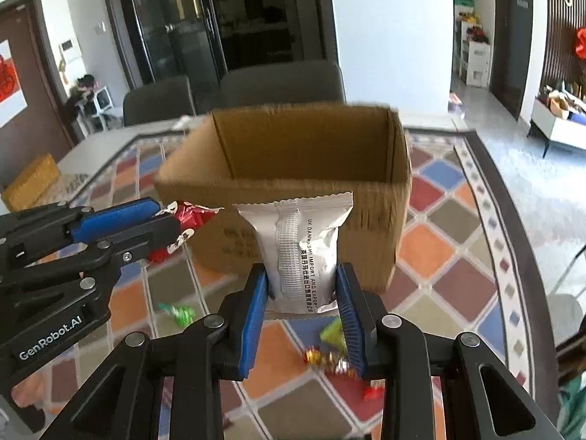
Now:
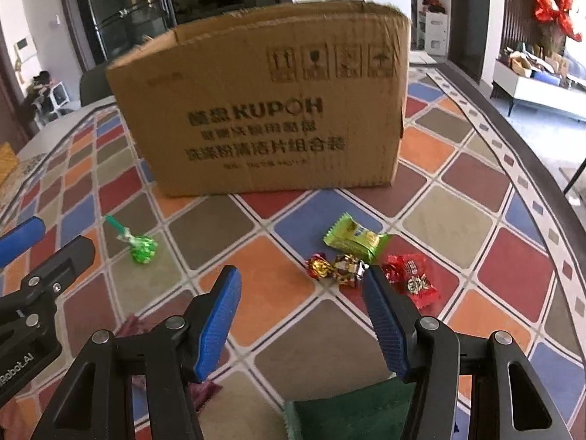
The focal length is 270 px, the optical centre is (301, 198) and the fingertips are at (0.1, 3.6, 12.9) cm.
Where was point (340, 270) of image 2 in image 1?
[327, 361]
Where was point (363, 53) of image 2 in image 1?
[364, 215]
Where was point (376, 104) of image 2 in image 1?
[373, 246]
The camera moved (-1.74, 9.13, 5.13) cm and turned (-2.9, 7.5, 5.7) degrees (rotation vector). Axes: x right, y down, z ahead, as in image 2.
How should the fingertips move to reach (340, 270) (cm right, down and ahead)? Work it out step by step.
Same point in image 1: (327, 361)
Lens distortion: too large to triangulate
Depth by eye: about 16.8 cm
Right of the camera: about 2.5 cm
Down from the camera: about 4.7 cm
From the fingertips = (right, down, depth) - fingertips = (2.5, 4.7, 16.8) - (0.1, 3.6, 12.9) = (2.4, 1.1, 3.9) cm
Between the fingers? no
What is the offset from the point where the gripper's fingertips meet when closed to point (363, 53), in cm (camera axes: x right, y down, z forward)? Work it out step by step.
Same point in image 1: (364, 215)
Lens distortion: too large to triangulate
Depth by eye: about 14.9 cm
Right of the camera: about 3.9 cm
Down from the camera: about -9.1 cm
From the fingertips = (right, down, depth) - fingertips = (3.9, -9.1, 14.9) - (0.1, 3.6, 12.9) = (3.8, -12.7, 2.0) cm
Between the fingers? no
